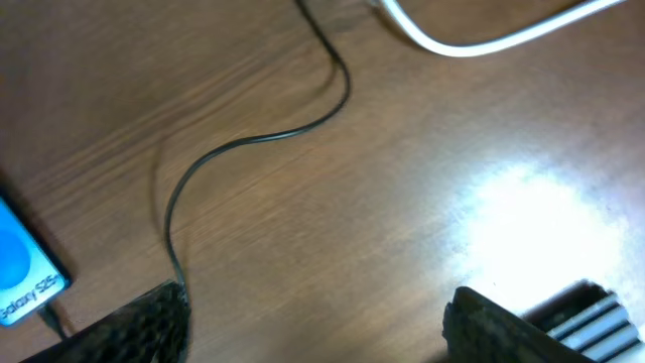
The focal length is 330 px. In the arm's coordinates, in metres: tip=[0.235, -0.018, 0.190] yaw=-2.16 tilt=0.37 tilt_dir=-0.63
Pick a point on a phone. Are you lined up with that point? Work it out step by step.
Phone: at (34, 277)
Where the gripper would land: (317, 207)
Error right in the image ≈ -0.254 m
Error up in the image ≈ -0.063 m
Image right, in the arm's axes = (cos(yaw), sin(yaw)) = (cos(-2.16), sin(-2.16)) = (-0.556, -0.831)
Image up, in the arm's axes = (-sin(yaw), cos(yaw)) = (0.831, -0.556)
Move = error right × image right + error up × image up = -0.254 × (-0.556, -0.831) + (-0.063) × (0.831, -0.556) = (0.089, 0.246) m
New position = tip + move = (0.235, -0.018) + (0.089, 0.246) = (0.324, 0.228) m
Length of the move = √(0.089² + 0.246²) = 0.262 m
Lined up (within 0.02 m)? 0.262 ≥ 0.02, so no
